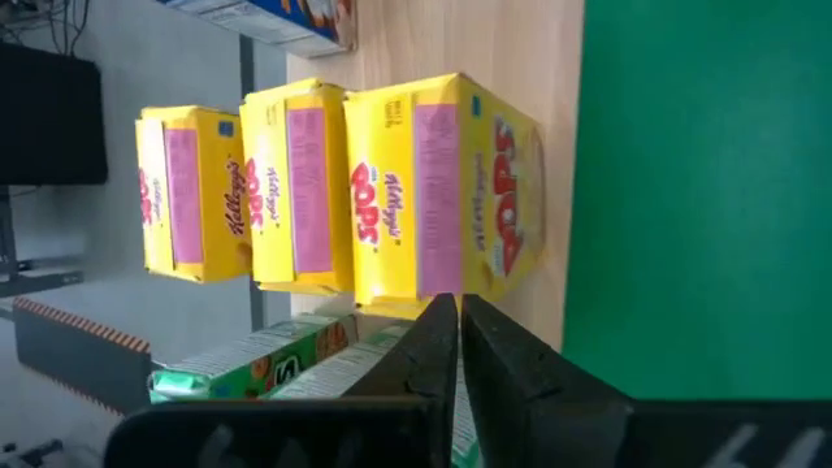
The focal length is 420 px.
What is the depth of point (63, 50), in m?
2.175
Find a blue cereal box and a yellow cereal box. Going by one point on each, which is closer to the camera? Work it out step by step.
Blue cereal box: pixel (307, 26), depth ~ 22.9 cm
Yellow cereal box: pixel (189, 138), depth ~ 16.8 cm
Compare the depths: 16.8 < 22.9
Answer: yellow cereal box
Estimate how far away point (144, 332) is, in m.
2.176
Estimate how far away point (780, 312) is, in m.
0.302
